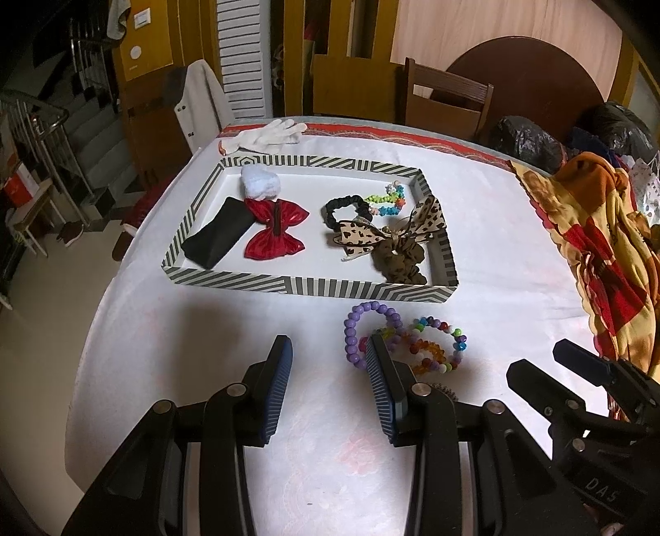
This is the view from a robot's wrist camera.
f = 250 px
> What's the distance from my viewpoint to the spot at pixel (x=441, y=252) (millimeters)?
Approx. 292 mm
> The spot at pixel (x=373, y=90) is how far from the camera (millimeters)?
Approx. 795 mm
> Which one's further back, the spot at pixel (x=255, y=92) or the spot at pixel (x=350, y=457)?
The spot at pixel (x=255, y=92)
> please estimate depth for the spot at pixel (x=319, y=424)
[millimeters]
Approx. 201 mm
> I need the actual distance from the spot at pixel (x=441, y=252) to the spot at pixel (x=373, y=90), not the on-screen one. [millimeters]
Approx. 868 mm
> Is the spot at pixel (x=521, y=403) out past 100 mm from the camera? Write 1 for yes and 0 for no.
1
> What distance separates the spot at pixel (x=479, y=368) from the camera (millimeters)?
Approx. 233 mm
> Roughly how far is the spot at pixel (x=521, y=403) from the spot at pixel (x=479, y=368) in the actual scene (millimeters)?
Approx. 80 mm
